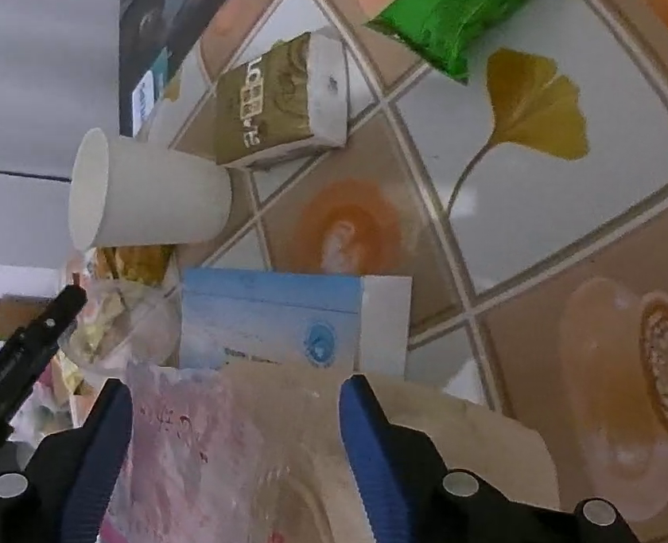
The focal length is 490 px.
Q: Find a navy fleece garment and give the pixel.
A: No navy fleece garment in view
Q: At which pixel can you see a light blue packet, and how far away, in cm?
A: (x=270, y=318), 19.2 cm
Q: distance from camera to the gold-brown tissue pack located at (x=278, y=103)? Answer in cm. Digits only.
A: 20.8
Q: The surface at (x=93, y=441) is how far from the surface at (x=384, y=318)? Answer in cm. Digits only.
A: 11.0
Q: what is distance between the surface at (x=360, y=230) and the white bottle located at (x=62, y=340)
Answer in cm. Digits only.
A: No white bottle in view
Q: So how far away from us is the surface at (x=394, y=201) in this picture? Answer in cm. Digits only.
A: 19.3
